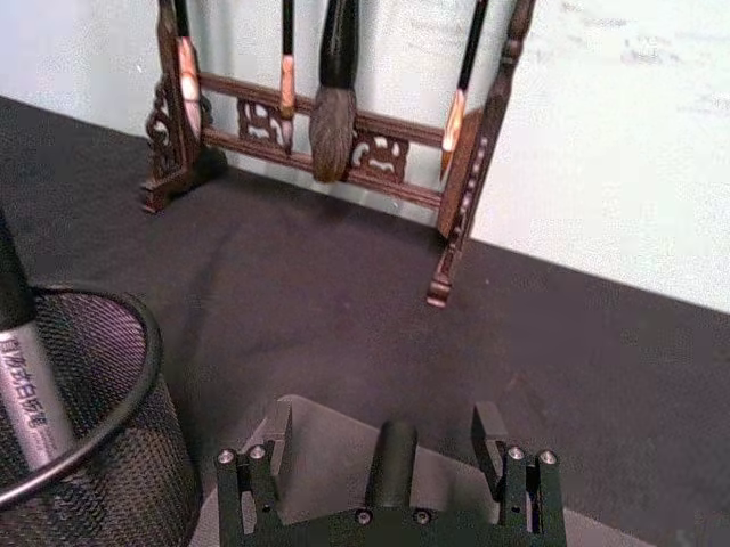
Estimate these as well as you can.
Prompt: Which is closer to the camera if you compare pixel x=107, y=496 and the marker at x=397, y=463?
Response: Pixel x=107, y=496.

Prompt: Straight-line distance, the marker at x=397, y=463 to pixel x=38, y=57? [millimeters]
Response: Close to 582 millimetres.

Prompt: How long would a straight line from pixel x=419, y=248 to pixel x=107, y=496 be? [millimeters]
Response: They're about 281 millimetres apart.

